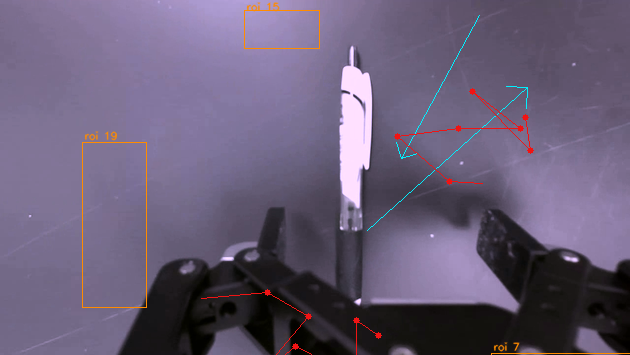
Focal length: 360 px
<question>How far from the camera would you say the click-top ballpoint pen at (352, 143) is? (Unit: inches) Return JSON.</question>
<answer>{"estimate_in": 6.8}</answer>
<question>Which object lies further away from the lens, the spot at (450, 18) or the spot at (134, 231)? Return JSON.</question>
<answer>{"estimate": "spot at (134, 231)"}</answer>
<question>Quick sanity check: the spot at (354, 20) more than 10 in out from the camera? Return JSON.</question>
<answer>{"estimate": false}</answer>
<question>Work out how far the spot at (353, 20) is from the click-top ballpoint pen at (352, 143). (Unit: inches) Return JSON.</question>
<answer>{"estimate_in": 2.3}</answer>
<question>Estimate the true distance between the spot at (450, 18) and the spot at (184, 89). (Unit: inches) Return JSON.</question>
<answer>{"estimate_in": 5.2}</answer>
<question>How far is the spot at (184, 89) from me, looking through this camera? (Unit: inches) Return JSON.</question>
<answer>{"estimate_in": 7.2}</answer>
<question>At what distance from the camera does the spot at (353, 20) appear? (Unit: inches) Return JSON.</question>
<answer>{"estimate_in": 6.7}</answer>
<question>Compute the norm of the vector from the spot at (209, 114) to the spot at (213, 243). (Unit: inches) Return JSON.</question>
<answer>{"estimate_in": 2.7}</answer>
